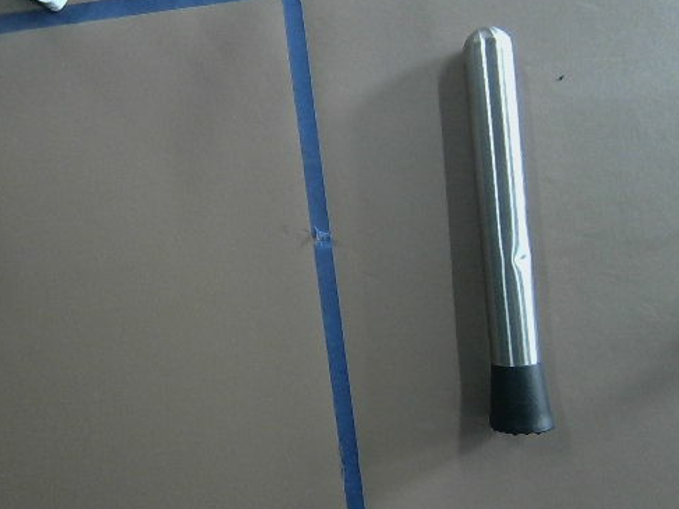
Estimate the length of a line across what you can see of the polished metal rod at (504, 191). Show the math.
Physical size ≈ 20.6 cm
Edges: (493, 29), (522, 432)
Apparent size = sqrt((522 - 493)^2 + (432 - 29)^2) = 404 px
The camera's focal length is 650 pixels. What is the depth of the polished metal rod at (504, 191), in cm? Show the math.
Depth = focal length * physical size / apparent size = 650 * 20.6 / 404 = 33.1 cm
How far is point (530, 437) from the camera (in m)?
0.36
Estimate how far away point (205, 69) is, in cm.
34.4
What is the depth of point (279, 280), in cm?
35.2
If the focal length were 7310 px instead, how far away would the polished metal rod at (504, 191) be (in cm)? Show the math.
Depth = focal length * physical size / apparent size = 7310 * 20.6 / 404 = 372.7 cm
